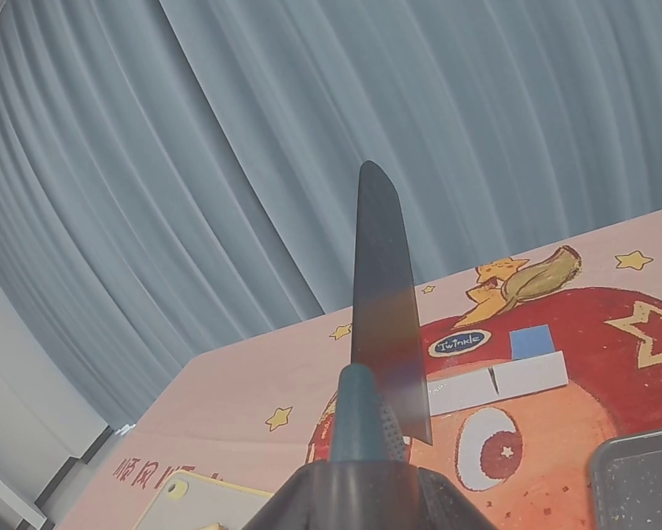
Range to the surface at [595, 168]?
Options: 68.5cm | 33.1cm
68.5cm
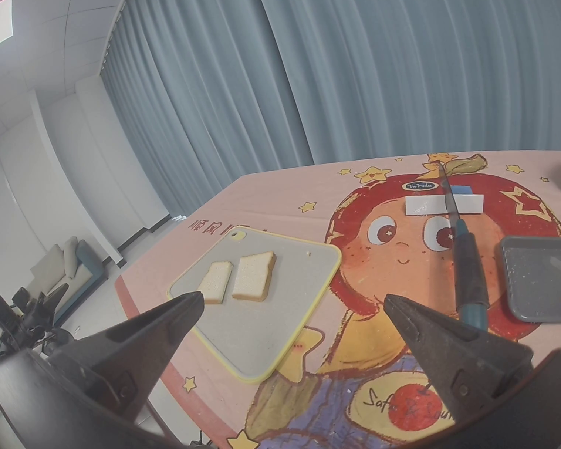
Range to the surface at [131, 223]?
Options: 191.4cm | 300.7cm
300.7cm
